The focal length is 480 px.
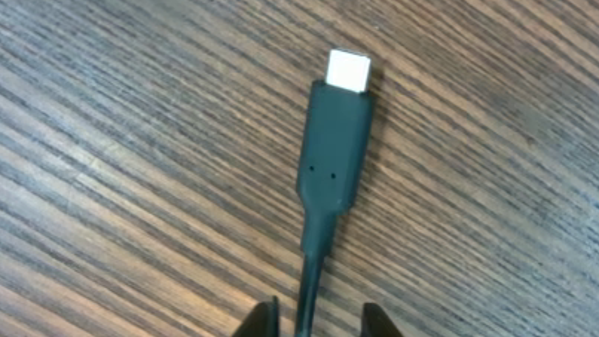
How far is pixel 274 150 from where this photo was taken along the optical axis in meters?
0.10

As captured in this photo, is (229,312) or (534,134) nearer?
(534,134)

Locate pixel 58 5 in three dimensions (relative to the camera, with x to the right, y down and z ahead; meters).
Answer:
(-0.045, -0.031, 0.091)

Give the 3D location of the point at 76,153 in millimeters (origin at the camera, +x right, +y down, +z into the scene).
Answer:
(-46, -3, 102)

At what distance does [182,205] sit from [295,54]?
0.04 m

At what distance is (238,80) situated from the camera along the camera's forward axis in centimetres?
9.2

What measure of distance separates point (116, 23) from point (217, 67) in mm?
21

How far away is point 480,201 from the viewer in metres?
0.10

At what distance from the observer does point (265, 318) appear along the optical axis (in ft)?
0.28

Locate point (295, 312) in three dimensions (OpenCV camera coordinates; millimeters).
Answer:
(-1, 32, 110)

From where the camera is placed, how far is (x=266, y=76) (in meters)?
0.09

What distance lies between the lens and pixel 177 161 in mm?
100

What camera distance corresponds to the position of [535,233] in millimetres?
96

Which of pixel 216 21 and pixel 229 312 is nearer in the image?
pixel 216 21

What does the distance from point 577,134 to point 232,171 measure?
6.7cm

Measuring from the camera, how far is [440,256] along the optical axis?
3.95 inches

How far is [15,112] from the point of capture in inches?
3.96

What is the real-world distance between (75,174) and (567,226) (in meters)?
0.10

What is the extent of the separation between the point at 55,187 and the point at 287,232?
5.1cm

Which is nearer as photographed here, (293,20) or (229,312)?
(293,20)

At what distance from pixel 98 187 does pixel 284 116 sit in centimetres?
4.4
